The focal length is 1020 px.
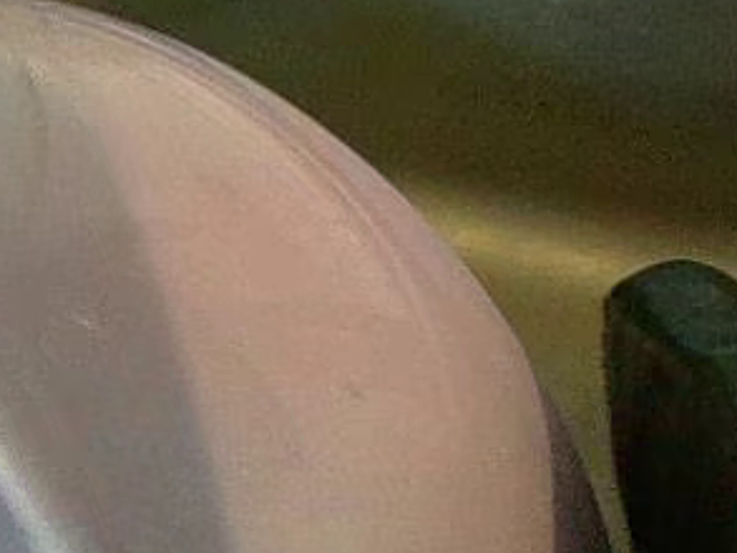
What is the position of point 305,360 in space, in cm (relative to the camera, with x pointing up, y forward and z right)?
(-0.6, 6.8, -0.4)

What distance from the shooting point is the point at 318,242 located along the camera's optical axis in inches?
3.02

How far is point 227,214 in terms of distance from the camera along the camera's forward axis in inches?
2.92

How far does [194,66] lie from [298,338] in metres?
0.032

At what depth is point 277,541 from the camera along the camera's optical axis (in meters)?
0.061

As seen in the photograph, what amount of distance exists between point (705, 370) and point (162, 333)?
0.039 m

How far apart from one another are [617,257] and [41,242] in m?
0.222

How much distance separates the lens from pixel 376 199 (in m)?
0.089

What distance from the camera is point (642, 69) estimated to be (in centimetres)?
23.5

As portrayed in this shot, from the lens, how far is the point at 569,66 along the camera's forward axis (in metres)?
0.241

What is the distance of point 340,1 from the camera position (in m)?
0.250

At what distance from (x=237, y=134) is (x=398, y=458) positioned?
0.101ft

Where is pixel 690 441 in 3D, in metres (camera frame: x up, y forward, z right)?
(-0.012, 0.073, 0.023)

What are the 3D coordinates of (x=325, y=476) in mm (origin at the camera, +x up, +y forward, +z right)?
(-12, 63, -3)

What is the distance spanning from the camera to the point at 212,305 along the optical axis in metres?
0.067

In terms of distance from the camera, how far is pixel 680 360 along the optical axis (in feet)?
0.248
